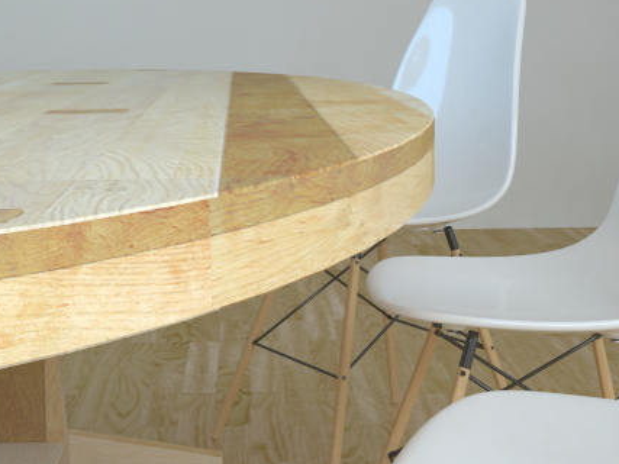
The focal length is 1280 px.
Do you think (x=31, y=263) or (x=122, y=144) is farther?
(x=122, y=144)

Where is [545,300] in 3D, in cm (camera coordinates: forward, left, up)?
(174, -31, -9)

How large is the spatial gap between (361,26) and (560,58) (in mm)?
771

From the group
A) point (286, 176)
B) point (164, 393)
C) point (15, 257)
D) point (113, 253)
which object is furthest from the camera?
point (164, 393)

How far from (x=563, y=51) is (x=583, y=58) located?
3.2 inches

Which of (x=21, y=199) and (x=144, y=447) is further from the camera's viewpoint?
(x=144, y=447)

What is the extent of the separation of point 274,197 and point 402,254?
3.75 m

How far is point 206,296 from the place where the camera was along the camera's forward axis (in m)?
0.73

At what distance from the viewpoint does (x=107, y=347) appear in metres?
3.27

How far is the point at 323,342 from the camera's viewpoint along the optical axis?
3.31 meters

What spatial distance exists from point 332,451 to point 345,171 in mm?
1431

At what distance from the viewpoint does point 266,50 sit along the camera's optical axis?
4.88 metres

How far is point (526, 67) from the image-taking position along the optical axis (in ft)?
16.2

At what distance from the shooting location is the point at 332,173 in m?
0.85

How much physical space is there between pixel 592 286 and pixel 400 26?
10.6 ft

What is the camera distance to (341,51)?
489 centimetres

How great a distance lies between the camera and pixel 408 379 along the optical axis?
9.80ft

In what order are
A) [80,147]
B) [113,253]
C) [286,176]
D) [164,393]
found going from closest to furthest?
[113,253] < [286,176] < [80,147] < [164,393]

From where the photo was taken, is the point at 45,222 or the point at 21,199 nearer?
the point at 45,222

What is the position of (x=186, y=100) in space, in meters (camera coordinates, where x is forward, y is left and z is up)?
(1.55, 0.15, 0.16)

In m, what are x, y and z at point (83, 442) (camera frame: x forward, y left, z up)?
(2.29, 0.40, -0.37)

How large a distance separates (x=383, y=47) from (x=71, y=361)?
222 centimetres

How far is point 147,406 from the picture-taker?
2.78 metres
